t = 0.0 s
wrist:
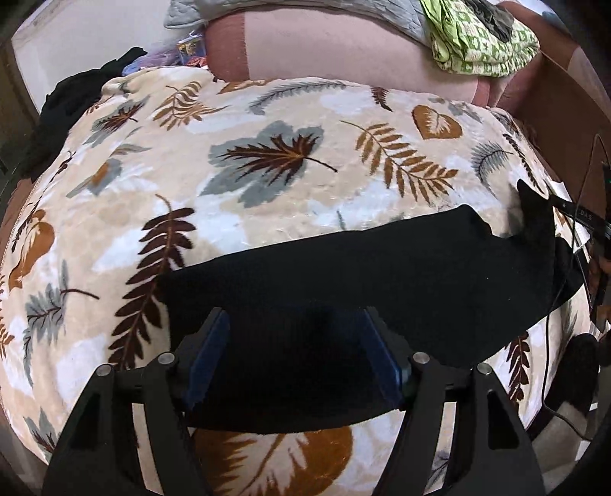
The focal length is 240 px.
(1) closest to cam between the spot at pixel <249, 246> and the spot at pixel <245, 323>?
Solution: the spot at pixel <245, 323>
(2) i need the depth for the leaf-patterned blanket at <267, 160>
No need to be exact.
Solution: about 25 cm
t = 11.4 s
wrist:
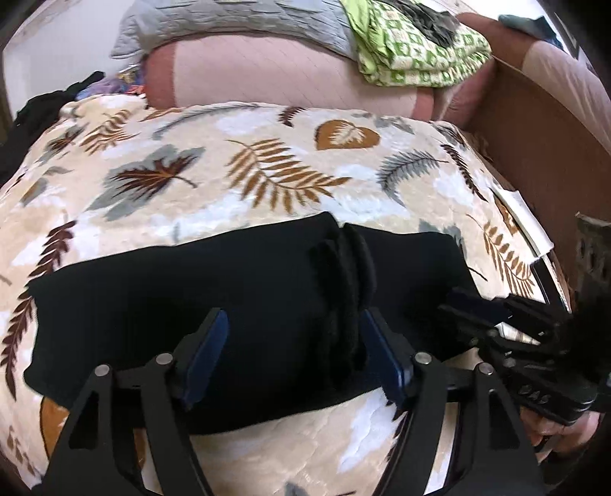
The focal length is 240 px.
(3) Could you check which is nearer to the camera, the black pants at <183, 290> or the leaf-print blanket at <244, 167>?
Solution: the black pants
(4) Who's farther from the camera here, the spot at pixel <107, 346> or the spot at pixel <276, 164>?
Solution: the spot at pixel <276, 164>
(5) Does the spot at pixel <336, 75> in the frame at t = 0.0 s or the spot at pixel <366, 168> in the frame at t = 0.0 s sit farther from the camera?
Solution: the spot at pixel <336, 75> in the frame at t = 0.0 s
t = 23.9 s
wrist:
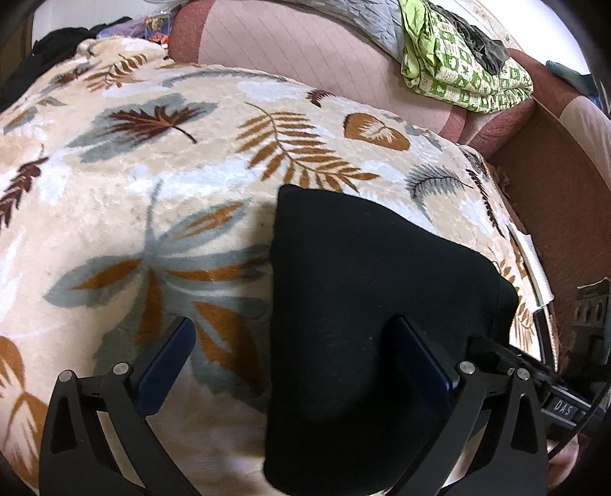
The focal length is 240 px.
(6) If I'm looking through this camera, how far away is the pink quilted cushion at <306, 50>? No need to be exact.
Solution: about 36 cm
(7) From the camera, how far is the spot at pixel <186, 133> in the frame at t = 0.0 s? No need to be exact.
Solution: about 28 cm
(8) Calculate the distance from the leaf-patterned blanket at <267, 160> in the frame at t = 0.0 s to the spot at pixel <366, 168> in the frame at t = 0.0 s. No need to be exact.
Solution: about 12 cm
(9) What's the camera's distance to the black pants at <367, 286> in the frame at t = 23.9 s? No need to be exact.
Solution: about 10 cm
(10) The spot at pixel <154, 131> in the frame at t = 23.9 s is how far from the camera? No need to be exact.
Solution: about 18 cm
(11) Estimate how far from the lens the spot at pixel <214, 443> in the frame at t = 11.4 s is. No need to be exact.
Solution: about 11 cm
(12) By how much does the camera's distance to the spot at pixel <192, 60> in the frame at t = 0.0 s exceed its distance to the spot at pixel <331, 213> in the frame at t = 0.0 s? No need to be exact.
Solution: about 14 cm
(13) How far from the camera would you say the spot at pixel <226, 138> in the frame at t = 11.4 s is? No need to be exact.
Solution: about 32 cm
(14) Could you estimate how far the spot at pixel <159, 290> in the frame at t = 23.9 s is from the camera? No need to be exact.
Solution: about 12 cm
